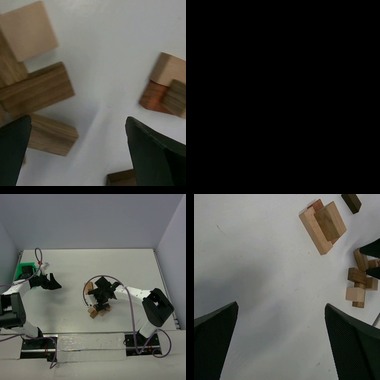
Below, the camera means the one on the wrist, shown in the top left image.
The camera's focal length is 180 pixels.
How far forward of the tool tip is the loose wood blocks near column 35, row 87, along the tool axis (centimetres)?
1.7 centimeters
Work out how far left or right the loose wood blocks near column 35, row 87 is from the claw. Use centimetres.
Left 3.4 centimeters
